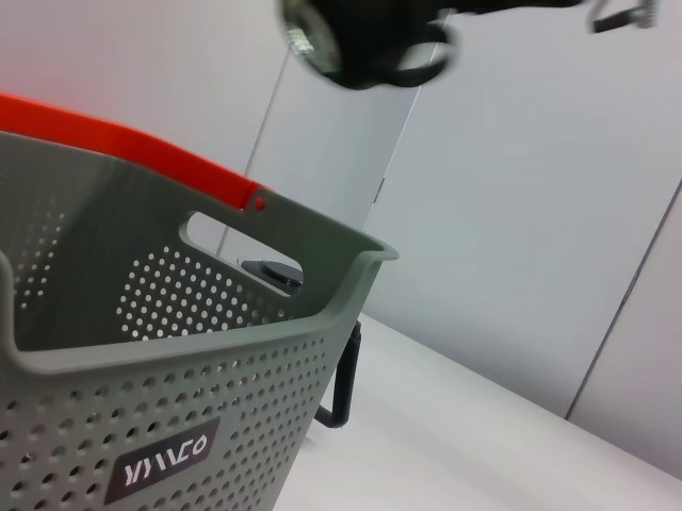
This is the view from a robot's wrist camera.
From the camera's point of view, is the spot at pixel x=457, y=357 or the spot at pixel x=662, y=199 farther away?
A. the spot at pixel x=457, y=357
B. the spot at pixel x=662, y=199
A
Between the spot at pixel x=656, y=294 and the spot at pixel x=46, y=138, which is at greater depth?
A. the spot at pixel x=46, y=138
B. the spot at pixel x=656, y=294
B
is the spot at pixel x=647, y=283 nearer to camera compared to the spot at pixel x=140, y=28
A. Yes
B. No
B
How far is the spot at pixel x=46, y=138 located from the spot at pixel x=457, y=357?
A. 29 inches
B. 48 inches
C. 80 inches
A
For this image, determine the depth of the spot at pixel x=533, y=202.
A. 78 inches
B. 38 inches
B
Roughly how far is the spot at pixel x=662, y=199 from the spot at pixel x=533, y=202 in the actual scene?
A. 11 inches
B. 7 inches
B
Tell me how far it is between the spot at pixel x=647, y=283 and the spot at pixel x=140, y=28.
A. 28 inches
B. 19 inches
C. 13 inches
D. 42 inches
A
